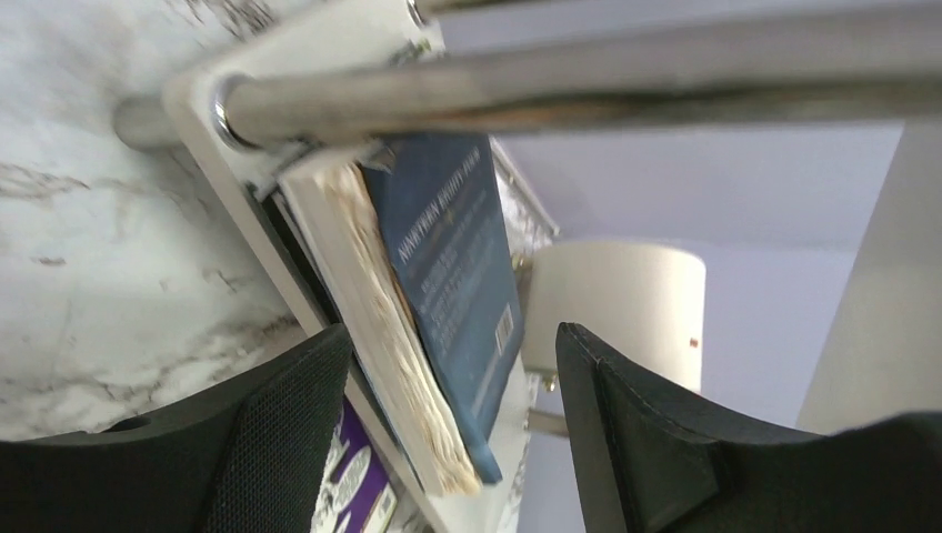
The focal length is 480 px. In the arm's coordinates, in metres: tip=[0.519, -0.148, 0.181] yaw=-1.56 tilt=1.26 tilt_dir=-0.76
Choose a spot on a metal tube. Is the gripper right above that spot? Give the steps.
Metal tube: at (835, 66)
Where the gripper would land: (125, 295)
Error right in the image ≈ 0.000 m
Error up in the image ≈ 0.068 m
Image right, in the arm's axes = (cos(yaw), sin(yaw)) = (cos(-1.56), sin(-1.56)) = (0.011, -1.000)
Image up, in the arm's axes = (-sin(yaw), cos(yaw)) = (1.000, 0.011)
Move = error right × image right + error up × image up = 0.000 × (0.011, -1.000) + 0.068 × (1.000, 0.011) = (0.068, 0.001) m
New position = tip + move = (0.519, -0.148) + (0.068, 0.001) = (0.587, -0.147) m
Distance to move = √(0.068² + 0.001²) = 0.068 m
Lined up (within 0.02 m)? 0.068 ≥ 0.02, so no
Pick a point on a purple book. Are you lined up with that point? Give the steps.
Purple book: at (358, 496)
Where the gripper would land: (125, 295)
Error right in the image ≈ 0.136 m
Error up in the image ≈ -0.169 m
Image right, in the arm's axes = (cos(yaw), sin(yaw)) = (cos(-1.56), sin(-1.56)) = (0.011, -1.000)
Image up, in the arm's axes = (-sin(yaw), cos(yaw)) = (1.000, 0.011)
Move = error right × image right + error up × image up = 0.136 × (0.011, -1.000) + (-0.169) × (1.000, 0.011) = (-0.168, -0.138) m
New position = tip + move = (0.519, -0.148) + (-0.168, -0.138) = (0.351, -0.286) m
Distance to move = √((-0.168)² + (-0.138)²) = 0.217 m
Lined up (within 0.02 m)? 0.217 ≥ 0.02, so no
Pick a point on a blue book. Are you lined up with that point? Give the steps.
Blue book: at (430, 178)
Where the gripper would land: (125, 295)
Error right in the image ≈ 0.068 m
Error up in the image ≈ 0.052 m
Image right, in the arm's axes = (cos(yaw), sin(yaw)) = (cos(-1.56), sin(-1.56)) = (0.011, -1.000)
Image up, in the arm's axes = (-sin(yaw), cos(yaw)) = (1.000, 0.011)
Move = error right × image right + error up × image up = 0.068 × (0.011, -1.000) + 0.052 × (1.000, 0.011) = (0.053, -0.067) m
New position = tip + move = (0.519, -0.148) + (0.053, -0.067) = (0.572, -0.215) m
Distance to move = √(0.053² + (-0.067)²) = 0.085 m
Lined up (within 0.02 m)? 0.085 ≥ 0.02, so no
